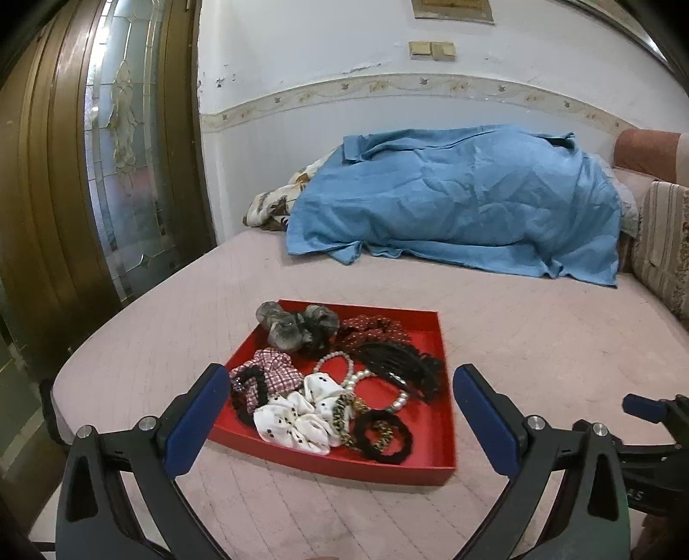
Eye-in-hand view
I want to know how far point (249,120) is from the camera. Measure in millimeters. Roughly is fine. Write numbers in words.
Nine hundred fifty-one millimetres.
Roughly how far is point (231,151) from point (249,120) in the actual scene? Measure in millimeters. Roughly is fine. Write numbers in words.
One hundred seventy-four millimetres.
Check whether point (140,295) lies at a greater depth than point (316,477). Answer yes or no.
Yes.
What's the camera's distance to point (397,369)? Measure in millimeters. Roughly is fine. Write numbers in words.
Two hundred sixty-six millimetres.
Let me check the distance from point (316,477) to point (140,295). Measure in millimeters. Roughly is fine. Write numbers in words.
Nine hundred eighty-four millimetres.
